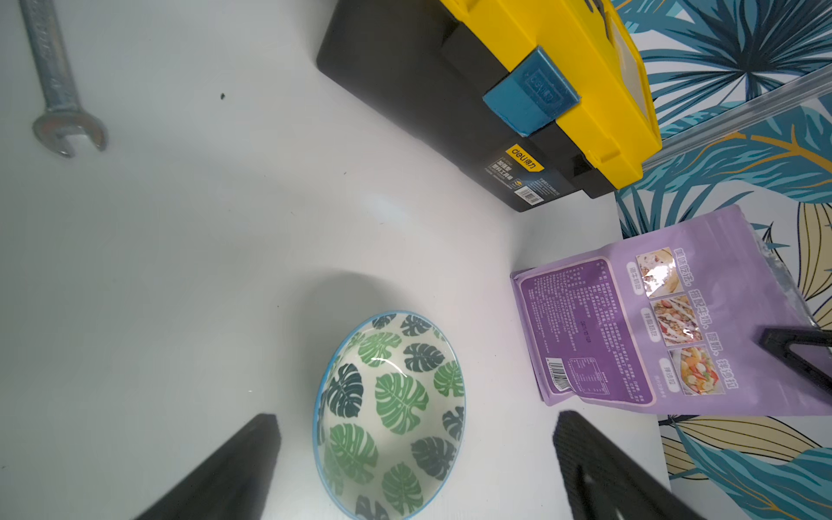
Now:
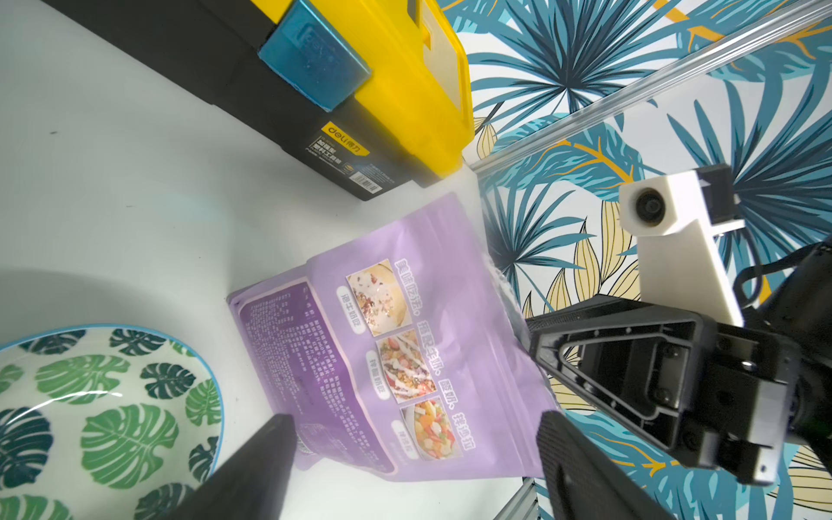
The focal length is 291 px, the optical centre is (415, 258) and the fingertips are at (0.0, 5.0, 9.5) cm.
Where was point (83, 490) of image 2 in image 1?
[378, 429]
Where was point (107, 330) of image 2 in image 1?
[404, 316]
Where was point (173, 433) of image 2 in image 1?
[423, 399]
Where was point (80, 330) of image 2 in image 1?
[394, 314]
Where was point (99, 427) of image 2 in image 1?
[382, 385]
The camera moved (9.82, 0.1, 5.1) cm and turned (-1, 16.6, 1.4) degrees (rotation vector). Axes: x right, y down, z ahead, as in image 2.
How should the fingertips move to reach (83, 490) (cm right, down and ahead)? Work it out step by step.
In image 1: (378, 429)
Lens distortion: small
With the camera's turn undone = (378, 429) rotated by (1, -16.6, -1.4) degrees = (292, 438)
Disparity in x = 292 - 83 = 209 px
Pixels from centre = 292 - 415 = -123 px
Depth = (focal length * move right - pixels from centre * move ahead) / disparity = (291 * 9.82 - (-123) * 5.1) / 209 = (2857.62 - (-627.3)) / 209 = 3484.92 / 209 = 16.7 cm
Right of the camera ~ -19.2 cm
Down from the camera ~ 12.5 cm
Offset = (right, down, depth) - fingertips = (-19.2, 12.5, 16.7) - (0.0, 5.0, 9.5) = (-19.2, 7.5, 7.2) cm
Between the fingers? no
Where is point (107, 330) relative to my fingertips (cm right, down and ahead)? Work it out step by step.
In image 1: (404, 316)
Lens distortion: small
With the camera's turn undone = (404, 316) rotated by (1, -16.6, -1.4) degrees = (318, 315)
Disparity in x = 318 - 107 = 211 px
Pixels from centre = 318 - 415 = -97 px
Depth = (focal length * move right - pixels from centre * move ahead) / disparity = (291 * 9.82 - (-97) * 5.1) / 211 = (2857.62 - (-494.7)) / 211 = 3352.32 / 211 = 15.9 cm
Right of the camera ~ -16.9 cm
Down from the camera ~ 3.7 cm
Offset = (right, down, depth) - fingertips = (-16.9, 3.7, 15.9) - (0.0, 5.0, 9.5) = (-16.9, -1.3, 6.4) cm
Between the fingers? no
